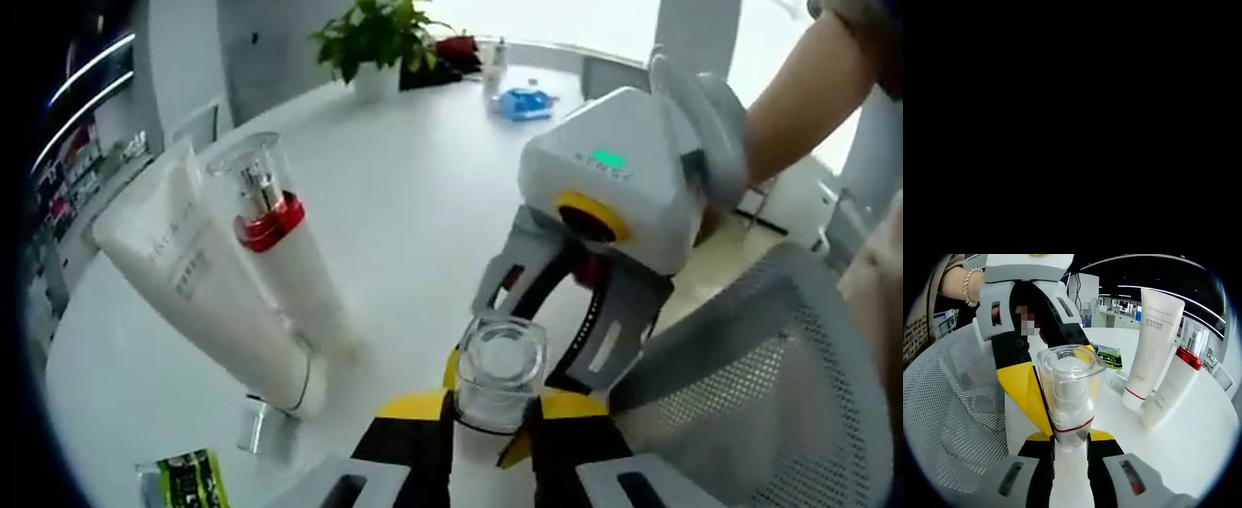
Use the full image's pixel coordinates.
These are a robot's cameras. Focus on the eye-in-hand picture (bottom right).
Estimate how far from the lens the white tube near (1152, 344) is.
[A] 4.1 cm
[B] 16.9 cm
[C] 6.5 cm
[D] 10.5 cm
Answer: D
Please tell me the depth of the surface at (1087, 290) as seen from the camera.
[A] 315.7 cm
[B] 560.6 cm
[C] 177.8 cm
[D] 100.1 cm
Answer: A
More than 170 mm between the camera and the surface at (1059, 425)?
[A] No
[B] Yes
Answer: A
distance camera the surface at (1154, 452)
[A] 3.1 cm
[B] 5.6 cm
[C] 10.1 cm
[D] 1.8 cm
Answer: C
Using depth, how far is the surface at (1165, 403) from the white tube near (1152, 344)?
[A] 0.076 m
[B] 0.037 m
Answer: A
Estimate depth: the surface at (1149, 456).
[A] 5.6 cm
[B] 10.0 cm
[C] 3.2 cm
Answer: B
